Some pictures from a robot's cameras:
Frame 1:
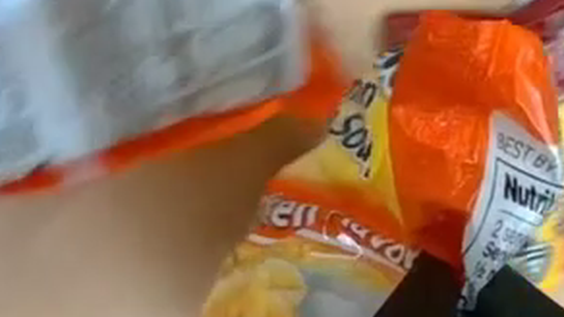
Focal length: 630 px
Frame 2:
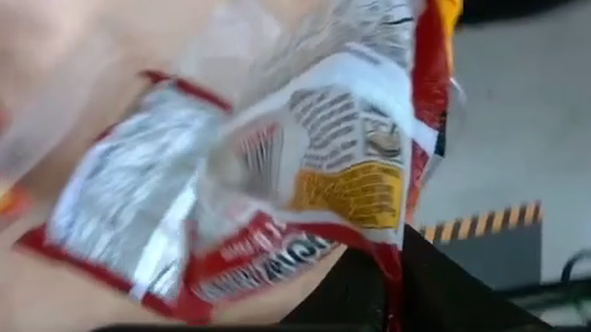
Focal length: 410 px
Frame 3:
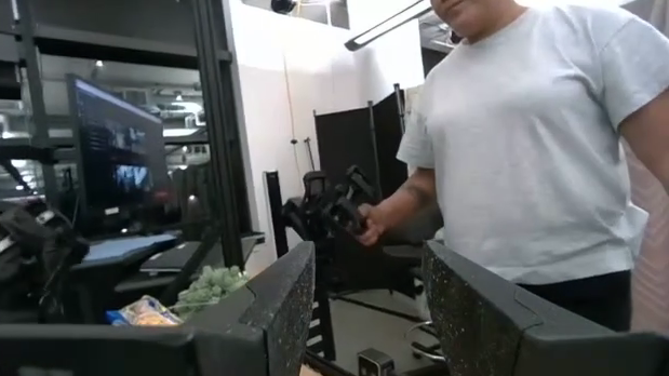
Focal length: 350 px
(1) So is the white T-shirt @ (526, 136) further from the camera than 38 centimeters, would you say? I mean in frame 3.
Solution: Yes.
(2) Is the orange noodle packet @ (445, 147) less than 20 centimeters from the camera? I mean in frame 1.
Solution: Yes.
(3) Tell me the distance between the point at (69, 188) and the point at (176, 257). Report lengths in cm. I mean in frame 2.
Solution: 7.1
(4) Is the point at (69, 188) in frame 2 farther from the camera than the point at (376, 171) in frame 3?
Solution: No.
